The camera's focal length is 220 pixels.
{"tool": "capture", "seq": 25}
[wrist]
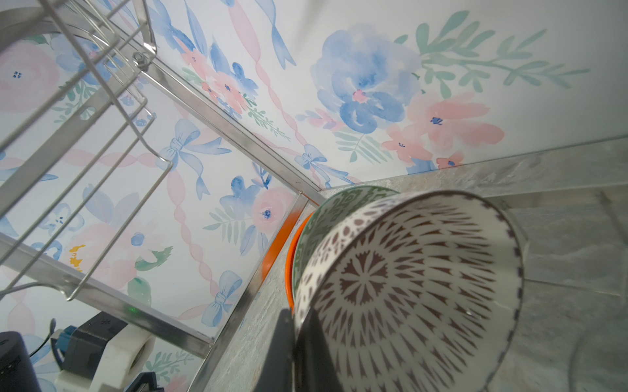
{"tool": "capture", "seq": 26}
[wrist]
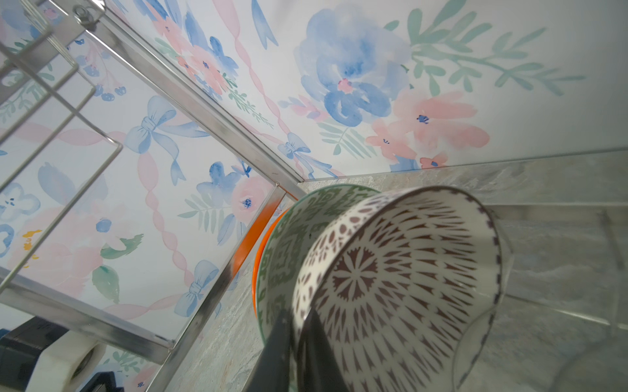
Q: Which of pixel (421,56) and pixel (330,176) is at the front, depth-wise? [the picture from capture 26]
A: Pixel (421,56)
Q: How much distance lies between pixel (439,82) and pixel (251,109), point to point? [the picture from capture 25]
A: Around 397mm
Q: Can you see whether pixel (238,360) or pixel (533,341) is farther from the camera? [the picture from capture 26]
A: Pixel (238,360)
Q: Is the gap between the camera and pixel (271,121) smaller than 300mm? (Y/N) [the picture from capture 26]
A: N
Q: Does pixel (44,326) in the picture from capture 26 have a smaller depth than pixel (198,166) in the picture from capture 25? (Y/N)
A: Y
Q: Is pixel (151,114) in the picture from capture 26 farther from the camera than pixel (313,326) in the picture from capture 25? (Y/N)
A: Y
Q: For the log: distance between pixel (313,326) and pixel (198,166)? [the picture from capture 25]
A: Around 607mm
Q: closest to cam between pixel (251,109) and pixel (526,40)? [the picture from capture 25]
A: Pixel (526,40)
